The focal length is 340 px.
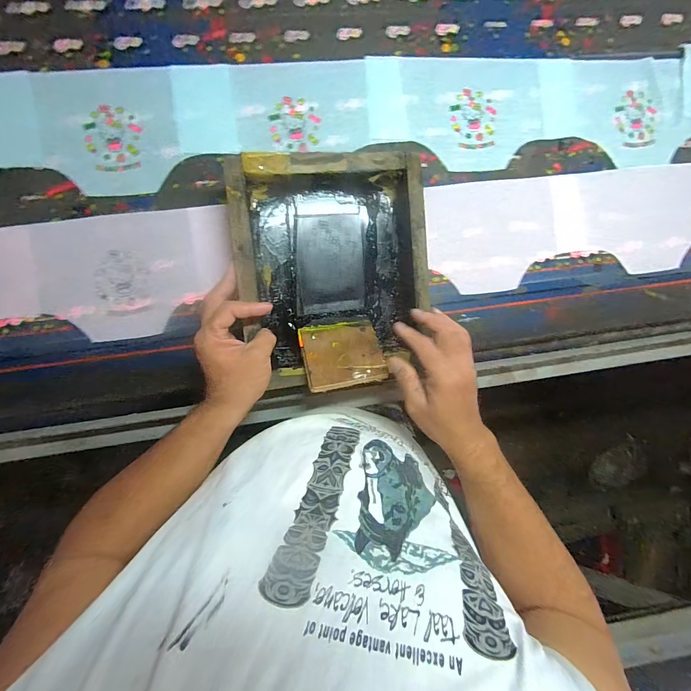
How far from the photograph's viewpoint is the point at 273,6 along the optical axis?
0.486 metres

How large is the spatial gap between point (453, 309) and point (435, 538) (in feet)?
1.084

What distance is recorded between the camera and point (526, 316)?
0.540 meters

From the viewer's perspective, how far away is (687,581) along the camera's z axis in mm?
1158

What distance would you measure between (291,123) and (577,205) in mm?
463

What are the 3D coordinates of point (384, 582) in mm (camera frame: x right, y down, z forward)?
(30, 182, 259)

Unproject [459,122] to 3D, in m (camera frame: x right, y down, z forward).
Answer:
(0.174, -0.342, 0.515)

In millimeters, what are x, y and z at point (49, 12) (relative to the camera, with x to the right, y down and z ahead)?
(-400, -450, 455)

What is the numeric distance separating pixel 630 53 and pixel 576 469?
1.592 metres

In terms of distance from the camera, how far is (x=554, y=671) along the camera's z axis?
23.2 centimetres

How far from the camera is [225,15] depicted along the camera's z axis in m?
0.480

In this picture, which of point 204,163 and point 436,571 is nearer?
point 436,571

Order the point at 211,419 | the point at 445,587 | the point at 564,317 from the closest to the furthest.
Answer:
the point at 445,587
the point at 211,419
the point at 564,317

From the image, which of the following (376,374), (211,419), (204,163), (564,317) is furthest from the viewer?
(564,317)

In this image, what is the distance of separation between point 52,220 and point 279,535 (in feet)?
1.656

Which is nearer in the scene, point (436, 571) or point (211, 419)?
point (436, 571)

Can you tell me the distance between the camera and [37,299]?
0.472 meters

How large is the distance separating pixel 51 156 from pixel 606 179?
2.707 ft

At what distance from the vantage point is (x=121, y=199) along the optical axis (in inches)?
18.82

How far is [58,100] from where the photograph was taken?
45.2 cm

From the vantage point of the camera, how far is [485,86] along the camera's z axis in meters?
0.514

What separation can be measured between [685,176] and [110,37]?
35.79 inches

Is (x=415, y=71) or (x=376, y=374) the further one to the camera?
(x=415, y=71)
